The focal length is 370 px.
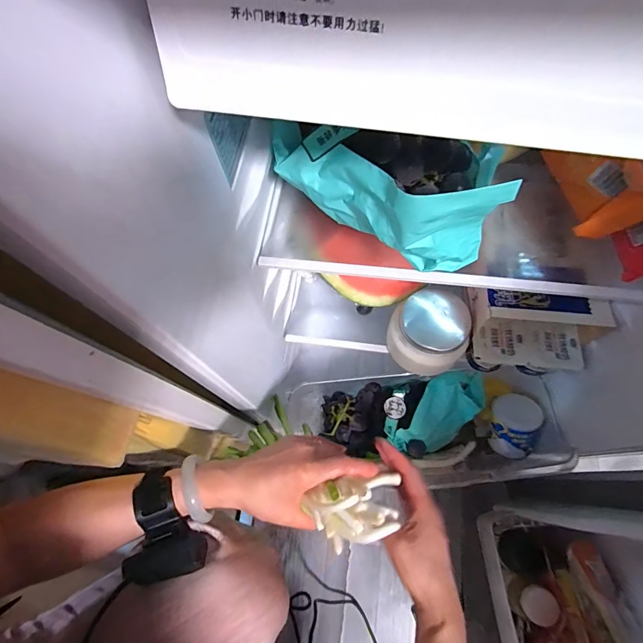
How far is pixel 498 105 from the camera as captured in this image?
0.15 metres

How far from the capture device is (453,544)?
666 millimetres

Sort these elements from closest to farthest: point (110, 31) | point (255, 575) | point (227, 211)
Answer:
point (110, 31), point (227, 211), point (255, 575)

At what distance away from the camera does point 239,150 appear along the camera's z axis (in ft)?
0.96

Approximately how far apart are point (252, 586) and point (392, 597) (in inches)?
15.96

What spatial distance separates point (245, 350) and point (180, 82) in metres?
0.26

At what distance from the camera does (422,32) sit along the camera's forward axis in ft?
0.47

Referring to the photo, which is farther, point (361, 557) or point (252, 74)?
point (361, 557)

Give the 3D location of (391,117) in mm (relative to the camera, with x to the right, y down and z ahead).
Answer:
(31, -90, 164)

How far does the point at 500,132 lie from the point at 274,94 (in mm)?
100

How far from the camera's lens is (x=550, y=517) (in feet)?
1.46

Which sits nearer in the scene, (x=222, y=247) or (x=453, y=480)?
(x=222, y=247)

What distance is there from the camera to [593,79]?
0.470 feet

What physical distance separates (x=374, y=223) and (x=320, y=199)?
5.7 cm

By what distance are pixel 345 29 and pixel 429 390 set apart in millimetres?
469

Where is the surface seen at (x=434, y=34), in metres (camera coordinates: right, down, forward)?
(0.043, -0.109, 0.141)

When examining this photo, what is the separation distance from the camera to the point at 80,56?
13.9cm

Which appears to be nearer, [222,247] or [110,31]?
[110,31]

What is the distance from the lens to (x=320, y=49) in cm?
15.1

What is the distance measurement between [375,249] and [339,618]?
0.62 m

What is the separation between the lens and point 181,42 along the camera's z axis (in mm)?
157

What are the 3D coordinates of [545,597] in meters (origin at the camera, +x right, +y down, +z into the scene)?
(0.270, 0.333, 0.450)

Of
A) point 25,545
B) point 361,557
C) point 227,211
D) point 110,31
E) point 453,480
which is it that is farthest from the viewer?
point 361,557
